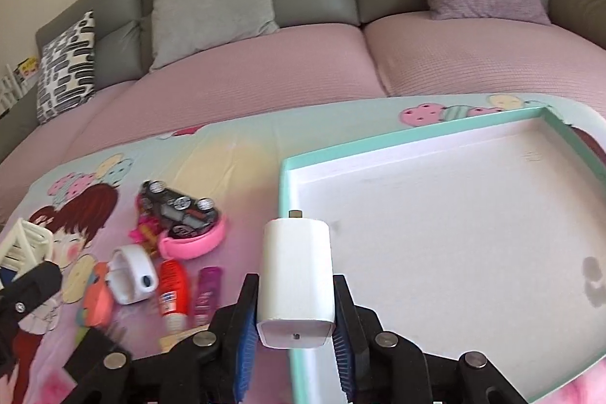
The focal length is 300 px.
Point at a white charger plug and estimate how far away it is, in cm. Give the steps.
Position in the image: (295, 273)
Endpoints: (259, 280), (332, 280)
Apparent size = 332 - 259 = 73 px
Actual size ≈ 2.6 cm
Depth = focal length × actual size / apparent size = 300 × 2.6 / 73 = 10.7 cm
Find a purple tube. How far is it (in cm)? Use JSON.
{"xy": [209, 292], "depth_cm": 21.6}
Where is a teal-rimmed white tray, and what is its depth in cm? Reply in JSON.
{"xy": [286, 173], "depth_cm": 25.1}
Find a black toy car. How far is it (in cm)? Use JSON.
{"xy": [179, 203], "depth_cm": 23.0}
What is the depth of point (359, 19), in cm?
78.6
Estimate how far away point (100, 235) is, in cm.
30.2
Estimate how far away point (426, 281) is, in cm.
18.2
